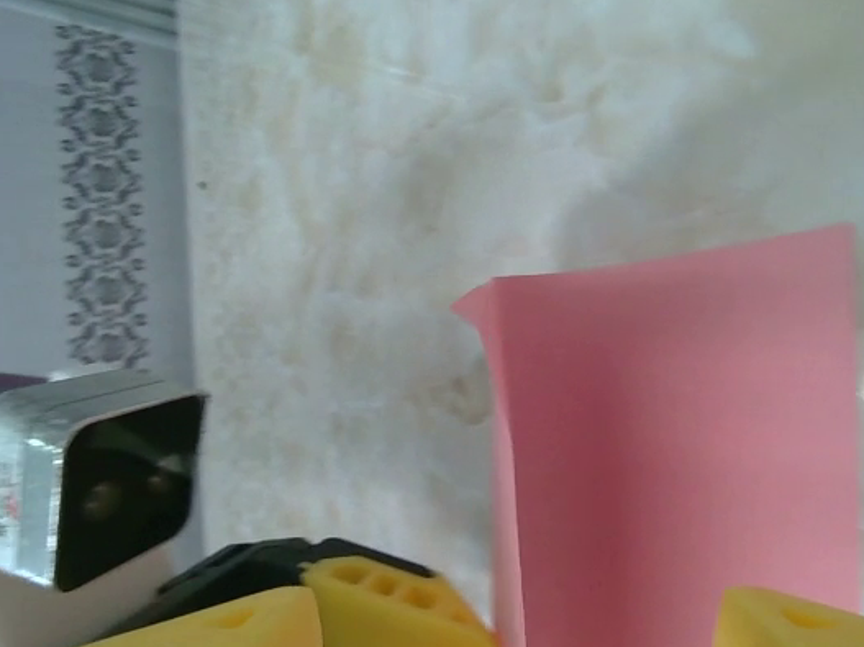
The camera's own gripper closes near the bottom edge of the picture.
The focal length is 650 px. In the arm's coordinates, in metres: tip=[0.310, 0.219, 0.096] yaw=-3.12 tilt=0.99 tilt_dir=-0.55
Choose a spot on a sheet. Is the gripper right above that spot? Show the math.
Sheet: at (679, 466)
Going straight down, the gripper lands at: (819, 532)
Offset right in the picture ≈ -0.039 m
Offset up in the picture ≈ 0.012 m
Picture right, in the arm's axes = (cos(yaw), sin(yaw)) = (cos(-3.12), sin(-3.12)) = (-1.000, -0.022)
Picture up, in the arm's axes = (-sin(yaw), cos(yaw)) = (0.022, -1.000)
Move = offset right × picture right + offset up × picture up = -0.039 × (-1.000, -0.022) + 0.012 × (0.022, -1.000) = (0.039, -0.011) m
Target = tip + move = (0.310, 0.219) + (0.039, -0.011) = (0.349, 0.208) m
Distance to move = √(0.039² + (-0.011)²) = 0.041 m
Lined up (within 0.02 m)? 0.041 ≥ 0.02, so no
